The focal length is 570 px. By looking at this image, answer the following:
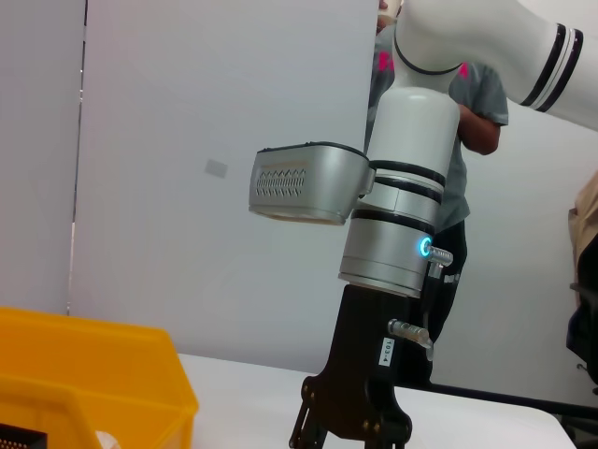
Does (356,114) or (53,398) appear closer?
(53,398)

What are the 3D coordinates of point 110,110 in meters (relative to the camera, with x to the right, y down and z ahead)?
(-0.254, -0.162, 0.799)

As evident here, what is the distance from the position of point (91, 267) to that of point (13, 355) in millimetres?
338

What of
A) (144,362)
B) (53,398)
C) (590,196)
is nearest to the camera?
(53,398)

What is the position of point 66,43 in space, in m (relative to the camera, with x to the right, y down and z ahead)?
(-0.298, -0.242, 0.757)

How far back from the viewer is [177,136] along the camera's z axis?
792 mm

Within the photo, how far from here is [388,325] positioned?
1.305ft

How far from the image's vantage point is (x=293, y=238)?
784 millimetres

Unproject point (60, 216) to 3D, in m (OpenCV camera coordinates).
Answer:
(-0.317, -0.014, 0.781)

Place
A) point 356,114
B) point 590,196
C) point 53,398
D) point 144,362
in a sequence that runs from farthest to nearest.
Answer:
1. point 590,196
2. point 356,114
3. point 144,362
4. point 53,398

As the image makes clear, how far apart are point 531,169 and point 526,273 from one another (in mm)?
449

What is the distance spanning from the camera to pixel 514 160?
2426 millimetres

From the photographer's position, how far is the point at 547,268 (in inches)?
97.28

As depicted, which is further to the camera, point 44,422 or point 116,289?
point 116,289

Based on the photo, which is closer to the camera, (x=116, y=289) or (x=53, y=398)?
(x=53, y=398)

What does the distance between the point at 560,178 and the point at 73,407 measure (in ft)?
8.000

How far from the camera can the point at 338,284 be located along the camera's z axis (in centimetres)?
78.2

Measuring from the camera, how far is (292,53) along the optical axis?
0.763 m

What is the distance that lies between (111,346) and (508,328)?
93.05 inches

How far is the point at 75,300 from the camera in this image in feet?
2.717

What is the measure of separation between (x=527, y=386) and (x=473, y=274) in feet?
1.853

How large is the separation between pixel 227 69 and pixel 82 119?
217 mm

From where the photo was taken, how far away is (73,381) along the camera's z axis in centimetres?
48.3
